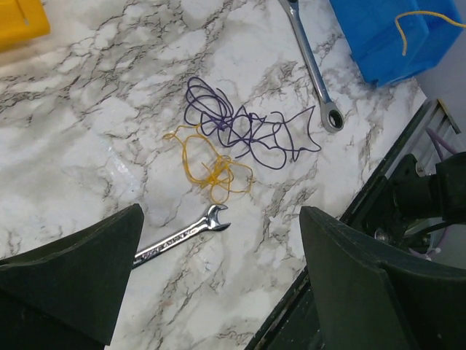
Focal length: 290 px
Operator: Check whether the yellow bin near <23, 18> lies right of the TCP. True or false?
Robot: False
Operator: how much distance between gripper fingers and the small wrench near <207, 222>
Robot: Something like 142 millimeters.
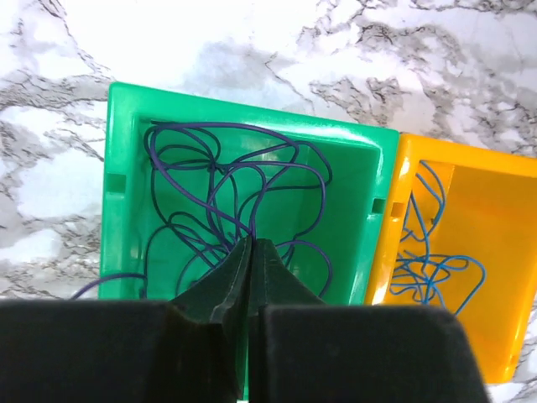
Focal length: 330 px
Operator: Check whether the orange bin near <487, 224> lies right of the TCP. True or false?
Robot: True
